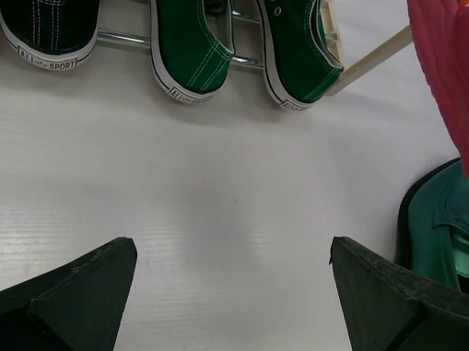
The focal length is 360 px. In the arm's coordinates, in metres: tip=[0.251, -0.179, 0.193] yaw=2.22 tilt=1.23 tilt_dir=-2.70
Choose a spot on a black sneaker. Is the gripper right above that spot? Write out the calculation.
Black sneaker: at (48, 15)
Spot straight below the gripper: (133, 279)
Offset right in the image: about -0.087 m
Offset up in the image: about 0.155 m
Image right, in the arm's axes = (cos(yaw), sin(yaw)) = (cos(2.22), sin(2.22)) = (-0.605, 0.797)
Image up, in the arm's axes = (-sin(yaw), cos(yaw)) = (-0.797, -0.605)
Move = offset right * image right + offset up * image up = -0.087 * (-0.605, 0.797) + 0.155 * (-0.797, -0.605) = (-0.071, -0.163) m
New position = tip + move = (0.251, -0.179) + (-0.071, -0.163) = (0.180, -0.342) m
Distance to move = sqrt((-0.071)^2 + (-0.163)^2) = 0.178 m
Lined up (within 0.02 m)? 0.178 >= 0.02, so no
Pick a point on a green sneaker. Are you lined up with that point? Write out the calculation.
Green sneaker: at (192, 52)
Spot straight below the gripper: (133, 279)
Offset right in the image: about 0.013 m
Offset up in the image: about 0.173 m
Image right, in the arm's axes = (cos(yaw), sin(yaw)) = (cos(2.22), sin(2.22)) = (-0.605, 0.797)
Image up, in the arm's axes = (-sin(yaw), cos(yaw)) = (-0.797, -0.605)
Move = offset right * image right + offset up * image up = 0.013 * (-0.605, 0.797) + 0.173 * (-0.797, -0.605) = (-0.146, -0.094) m
New position = tip + move = (0.251, -0.179) + (-0.146, -0.094) = (0.105, -0.273) m
Distance to move = sqrt((-0.146)^2 + (-0.094)^2) = 0.174 m
Lined up (within 0.02 m)? 0.174 >= 0.02, so no
